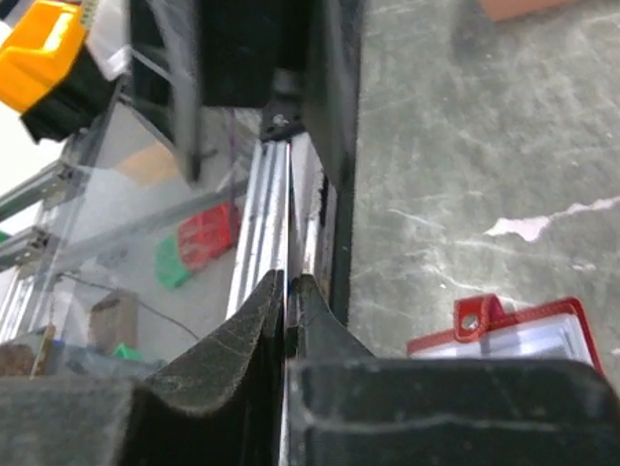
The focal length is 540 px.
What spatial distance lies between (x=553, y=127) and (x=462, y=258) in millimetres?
103

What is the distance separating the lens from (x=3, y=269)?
830 millimetres

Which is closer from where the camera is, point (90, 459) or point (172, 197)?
point (90, 459)

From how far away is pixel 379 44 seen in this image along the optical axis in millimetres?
496

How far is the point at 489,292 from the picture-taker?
12.68 inches

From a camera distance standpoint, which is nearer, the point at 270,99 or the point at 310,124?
the point at 310,124

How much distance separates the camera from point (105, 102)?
2.805 ft

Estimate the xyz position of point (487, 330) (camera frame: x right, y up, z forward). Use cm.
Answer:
(9.8, -5.4, 30.1)

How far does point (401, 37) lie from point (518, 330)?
0.965ft

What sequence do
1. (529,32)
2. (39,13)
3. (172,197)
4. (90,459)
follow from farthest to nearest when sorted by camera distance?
1. (39,13)
2. (172,197)
3. (529,32)
4. (90,459)

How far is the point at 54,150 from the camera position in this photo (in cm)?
92.9

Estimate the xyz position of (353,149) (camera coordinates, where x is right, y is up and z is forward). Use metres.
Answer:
(0.014, 0.026, 0.170)

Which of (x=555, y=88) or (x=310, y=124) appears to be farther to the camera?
(x=555, y=88)

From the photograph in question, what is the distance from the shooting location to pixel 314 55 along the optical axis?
0.204 m

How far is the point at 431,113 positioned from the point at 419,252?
0.118 m

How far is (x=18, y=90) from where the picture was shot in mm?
811

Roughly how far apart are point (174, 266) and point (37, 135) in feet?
1.715

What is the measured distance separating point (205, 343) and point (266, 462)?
0.097 feet

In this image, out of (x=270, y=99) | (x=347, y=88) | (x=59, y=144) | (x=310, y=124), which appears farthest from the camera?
(x=59, y=144)

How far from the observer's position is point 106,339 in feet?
1.886

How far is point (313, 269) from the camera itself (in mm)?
424

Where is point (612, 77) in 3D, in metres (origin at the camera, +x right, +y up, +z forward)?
(0.189, 0.097, 0.332)

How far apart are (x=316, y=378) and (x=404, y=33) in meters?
0.492
